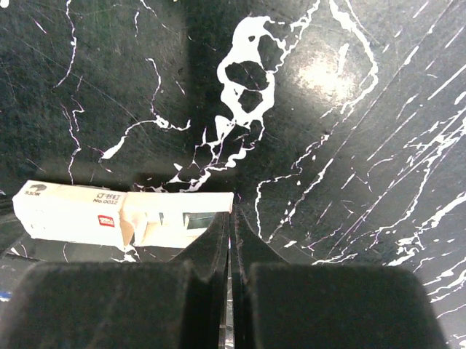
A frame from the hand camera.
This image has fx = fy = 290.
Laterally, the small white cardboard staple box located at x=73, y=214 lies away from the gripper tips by 79mm to the left.
